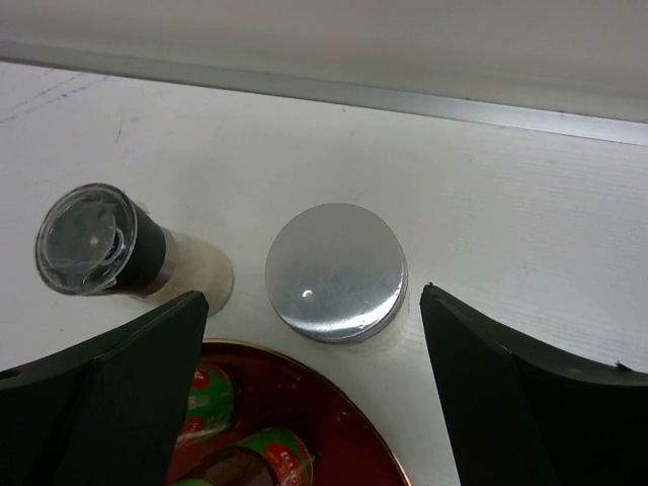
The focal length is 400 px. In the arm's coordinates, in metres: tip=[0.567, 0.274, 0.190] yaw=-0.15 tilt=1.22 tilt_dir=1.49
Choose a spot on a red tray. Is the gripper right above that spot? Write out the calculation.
Red tray: pixel (289, 395)
Spot straight below the gripper: (317, 302)
Offset right in the picture: about -0.054 m
Offset up in the picture: about -0.037 m
Picture right, in the arm's axes = (cos(yaw), sin(yaw)) = (cos(-0.15), sin(-0.15)) = (0.989, -0.149)
Picture up, in the arm's axes = (-sin(yaw), cos(yaw)) = (0.149, 0.989)
Move = offset right * picture right + offset up * picture up = -0.054 * (0.989, -0.149) + (-0.037) * (0.149, 0.989) = (-0.059, -0.029) m
Target = tip + move = (0.567, 0.274) + (-0.059, -0.029) = (0.508, 0.245) m
Length of the move = sqrt((-0.059)^2 + (-0.029)^2) = 0.066 m
Lined up (within 0.02 m)? 0.066 >= 0.02, so no
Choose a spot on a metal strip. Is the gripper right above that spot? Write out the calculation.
Metal strip: pixel (275, 85)
Spot straight below the gripper: (317, 302)
Offset right in the picture: about -0.073 m
Offset up in the picture: about 0.244 m
Picture right, in the arm's axes = (cos(yaw), sin(yaw)) = (cos(-0.15), sin(-0.15)) = (0.989, -0.149)
Picture up, in the arm's axes = (-sin(yaw), cos(yaw)) = (0.149, 0.989)
Move = offset right * picture right + offset up * picture up = -0.073 * (0.989, -0.149) + 0.244 * (0.149, 0.989) = (-0.036, 0.252) m
Target = tip + move = (0.567, 0.274) + (-0.036, 0.252) = (0.531, 0.526) m
Length of the move = sqrt((-0.036)^2 + 0.252^2) = 0.255 m
Lined up (within 0.02 m)? 0.255 >= 0.02, so no
